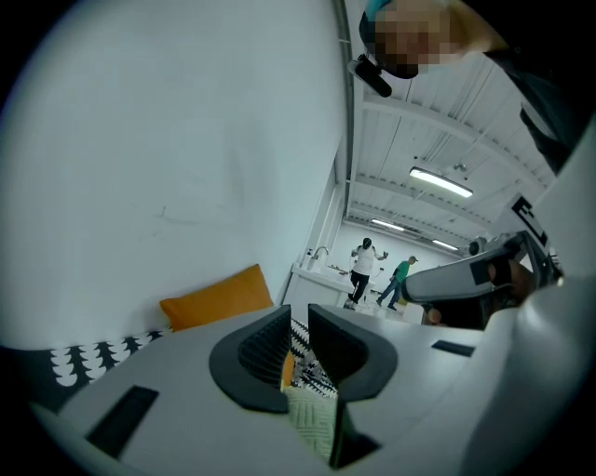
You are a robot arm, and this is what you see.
Which is more close to camera, point (248,111) or point (183,312)?
point (183,312)

Need depth of point (397,259) from the camera. Give it in inches. No need to be exact.
191

So which is further, point (386,242) or point (265,131)?
point (386,242)

From this vantage point, how far off is point (408,316)? Give it in inches. No need to be exact.
102

If you stretched a string from point (265,131) straight to point (230,269), how long would it be? Give it in inches. No need to be exact.
20

Depth to point (230,269), please. Give it in inches. No need to be exact.
18

Based on this photo, what's the distance between point (386,242) and point (408,316)? Give it in inches. No need to be exact.
122

Give me the direct distance from point (248,111) to point (397,259). Give it in inches. No need to be exact.
242

